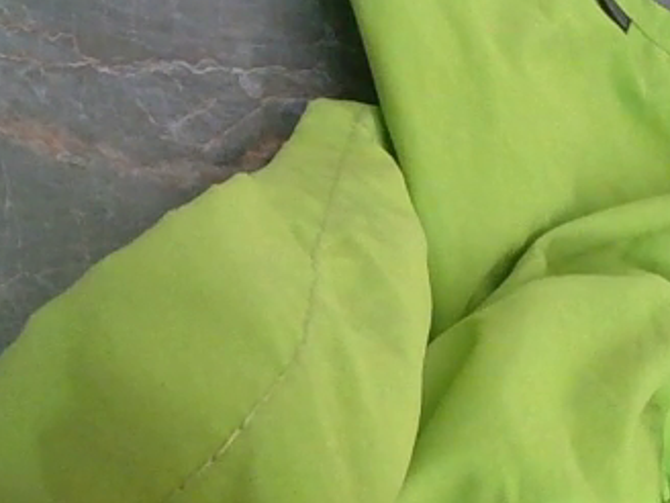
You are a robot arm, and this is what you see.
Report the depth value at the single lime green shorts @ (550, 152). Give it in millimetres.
Maybe 367 millimetres.
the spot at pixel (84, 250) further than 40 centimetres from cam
Nope.
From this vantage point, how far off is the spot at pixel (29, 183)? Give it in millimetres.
Approximately 240 millimetres.
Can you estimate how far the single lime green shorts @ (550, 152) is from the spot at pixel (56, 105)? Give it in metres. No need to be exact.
About 0.22 metres.
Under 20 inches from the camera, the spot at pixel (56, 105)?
Yep.
